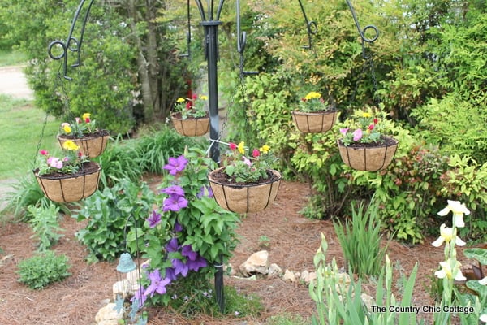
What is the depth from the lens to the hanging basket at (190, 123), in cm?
403.1
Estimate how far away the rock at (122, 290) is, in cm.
359.4
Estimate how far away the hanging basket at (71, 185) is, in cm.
279.3
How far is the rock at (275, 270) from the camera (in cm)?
400.8
